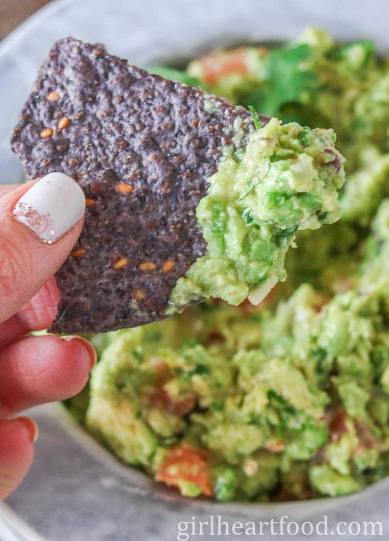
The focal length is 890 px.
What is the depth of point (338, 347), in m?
0.20
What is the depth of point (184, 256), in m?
0.16
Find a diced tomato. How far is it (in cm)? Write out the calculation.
Position in the image: (225, 64)
Edges: (202, 71), (265, 50)
Span in the image = √((265 - 202)² + (71 - 50)²) = 66 px
Real span ≈ 1.9 cm
Depth = focal length · real span / span in the image = 890 · 1.9 / 66 = 25.6 cm
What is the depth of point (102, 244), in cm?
15.6
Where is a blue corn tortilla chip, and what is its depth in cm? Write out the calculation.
Position in the image: (123, 177)
Edges: (103, 46), (134, 324)
Span in the image = √((134 - 103)² + (324 - 46)²) = 280 px
Real span ≈ 4.9 cm
Depth = focal length · real span / span in the image = 890 · 4.9 / 280 = 15.6 cm
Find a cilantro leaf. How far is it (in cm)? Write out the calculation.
Position in the image: (284, 80)
Edges: (260, 112), (308, 45)
Span in the image = √((308 - 260)² + (112 - 45)²) = 82 px
Real span ≈ 2.1 cm
Depth = focal length · real span / span in the image = 890 · 2.1 / 82 = 22.8 cm
